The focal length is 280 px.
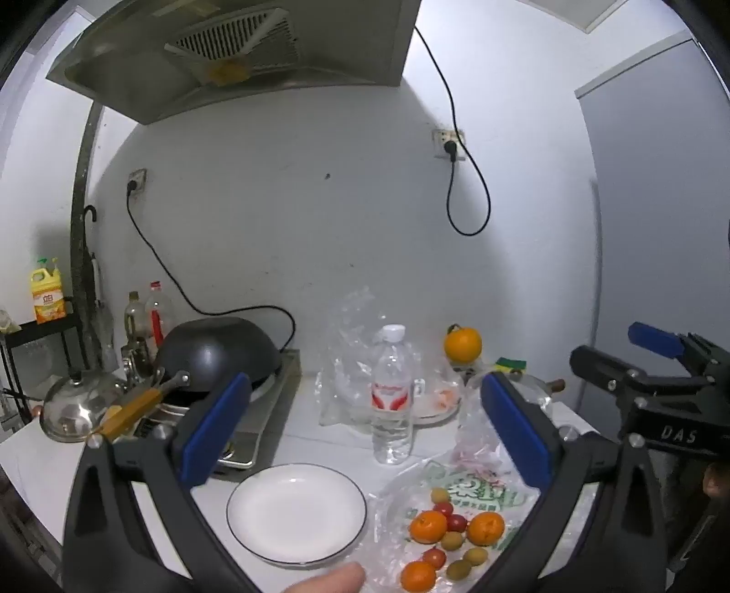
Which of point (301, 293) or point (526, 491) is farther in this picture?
point (301, 293)

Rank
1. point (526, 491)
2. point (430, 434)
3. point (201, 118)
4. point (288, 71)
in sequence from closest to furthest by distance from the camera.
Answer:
point (526, 491) → point (430, 434) → point (288, 71) → point (201, 118)

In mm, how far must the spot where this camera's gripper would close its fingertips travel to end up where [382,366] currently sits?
261

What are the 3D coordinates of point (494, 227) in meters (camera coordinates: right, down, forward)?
(0.367, -0.187, 0.702)

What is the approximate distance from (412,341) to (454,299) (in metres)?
0.16

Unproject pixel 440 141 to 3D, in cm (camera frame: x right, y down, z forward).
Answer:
(21.4, -41.9, 66.2)

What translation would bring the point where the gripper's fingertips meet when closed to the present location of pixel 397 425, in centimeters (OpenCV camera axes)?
(5.1, 15.8, 24.9)

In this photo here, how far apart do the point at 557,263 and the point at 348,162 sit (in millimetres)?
691

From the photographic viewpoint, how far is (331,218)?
0.70 m

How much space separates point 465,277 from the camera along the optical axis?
71.9 cm

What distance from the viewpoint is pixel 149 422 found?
0.33m

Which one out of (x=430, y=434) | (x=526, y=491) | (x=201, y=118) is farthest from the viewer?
(x=201, y=118)

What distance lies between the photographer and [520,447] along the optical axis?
0.244 feet

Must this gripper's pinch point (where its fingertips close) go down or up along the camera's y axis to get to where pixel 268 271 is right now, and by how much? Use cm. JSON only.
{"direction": "up", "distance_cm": 9.8}

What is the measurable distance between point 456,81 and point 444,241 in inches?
20.60

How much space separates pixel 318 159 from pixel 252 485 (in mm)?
728

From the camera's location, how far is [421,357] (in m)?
0.51

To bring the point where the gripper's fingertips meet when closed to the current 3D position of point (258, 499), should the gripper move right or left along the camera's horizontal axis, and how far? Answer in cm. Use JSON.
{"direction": "left", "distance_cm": 14.2}

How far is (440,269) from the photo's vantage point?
0.72 m

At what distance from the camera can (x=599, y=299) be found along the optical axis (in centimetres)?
73.3

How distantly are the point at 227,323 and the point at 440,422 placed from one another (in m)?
0.49

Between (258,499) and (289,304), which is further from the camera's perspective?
(289,304)

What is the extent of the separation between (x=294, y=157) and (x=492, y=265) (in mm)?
616

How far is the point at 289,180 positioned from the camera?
2.234ft

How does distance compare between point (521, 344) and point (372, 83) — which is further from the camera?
point (521, 344)

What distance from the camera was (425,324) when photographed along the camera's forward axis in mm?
735

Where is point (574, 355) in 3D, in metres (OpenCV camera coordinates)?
(0.127, 0.036, 0.129)
